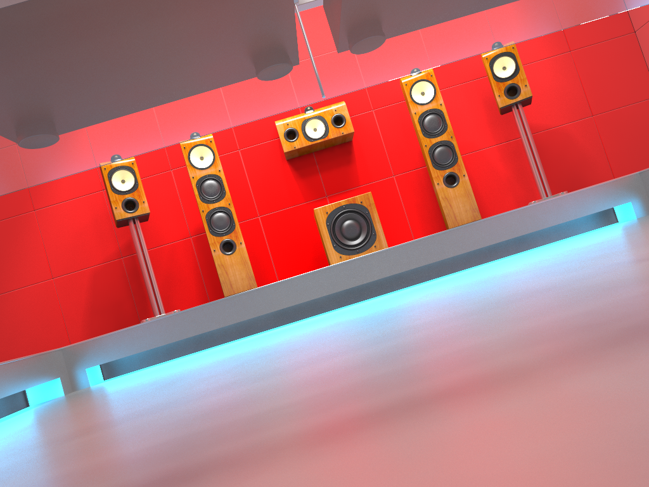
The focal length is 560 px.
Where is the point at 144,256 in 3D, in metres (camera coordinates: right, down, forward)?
(-1.12, 0.08, 3.51)

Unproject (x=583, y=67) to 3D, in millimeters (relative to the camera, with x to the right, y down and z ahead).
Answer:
(1874, -1273, 4068)

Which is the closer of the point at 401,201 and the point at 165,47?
the point at 165,47

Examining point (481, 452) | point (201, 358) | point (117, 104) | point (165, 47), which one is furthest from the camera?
point (201, 358)

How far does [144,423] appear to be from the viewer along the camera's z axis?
115 cm

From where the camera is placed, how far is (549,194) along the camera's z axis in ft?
11.4

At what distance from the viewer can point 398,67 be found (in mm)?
938

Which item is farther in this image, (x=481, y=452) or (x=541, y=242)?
(x=541, y=242)

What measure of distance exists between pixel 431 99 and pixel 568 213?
1.06 metres

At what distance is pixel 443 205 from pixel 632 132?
1.67 meters

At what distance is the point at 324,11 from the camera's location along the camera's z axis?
2.19ft

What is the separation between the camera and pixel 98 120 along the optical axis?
2.57 ft

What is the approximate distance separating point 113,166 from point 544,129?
9.65ft

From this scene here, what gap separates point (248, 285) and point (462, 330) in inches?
94.4

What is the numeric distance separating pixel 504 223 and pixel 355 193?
116 centimetres

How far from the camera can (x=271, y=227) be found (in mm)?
3961

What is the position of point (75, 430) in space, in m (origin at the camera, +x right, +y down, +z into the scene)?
(-0.61, 0.46, 1.38)

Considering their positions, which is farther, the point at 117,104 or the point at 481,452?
the point at 117,104

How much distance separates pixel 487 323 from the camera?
1102mm

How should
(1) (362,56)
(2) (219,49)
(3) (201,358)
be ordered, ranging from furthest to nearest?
(3) (201,358)
(1) (362,56)
(2) (219,49)

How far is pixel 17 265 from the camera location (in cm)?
393

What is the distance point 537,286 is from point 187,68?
42.7 inches

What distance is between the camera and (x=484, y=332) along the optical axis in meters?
1.00
